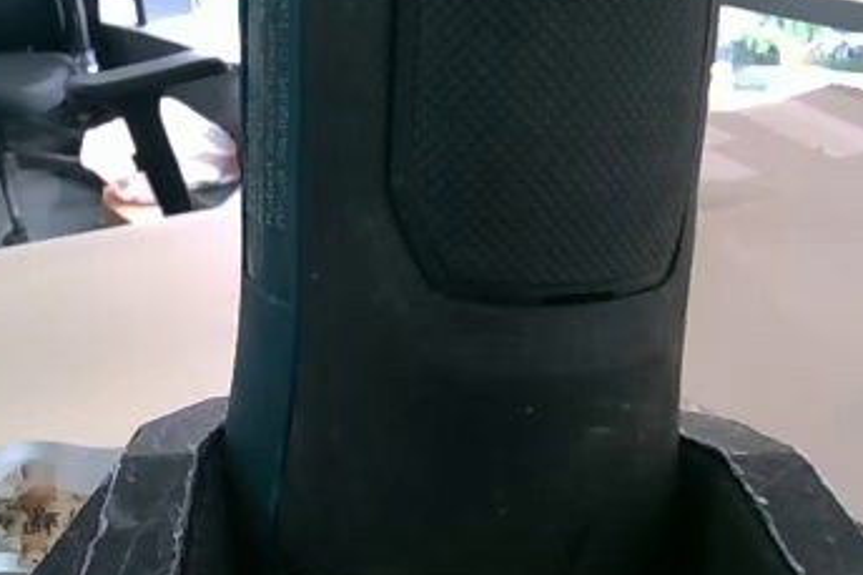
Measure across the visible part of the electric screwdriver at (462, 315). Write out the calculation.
Real size ≈ 3.3 cm
Endpoints: (242, 310), (684, 321)
Size in pixels = √((684 - 242)² + (321 - 310)²) = 442 px
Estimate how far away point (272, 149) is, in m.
0.068
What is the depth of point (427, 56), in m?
0.062
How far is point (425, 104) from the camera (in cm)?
6.3
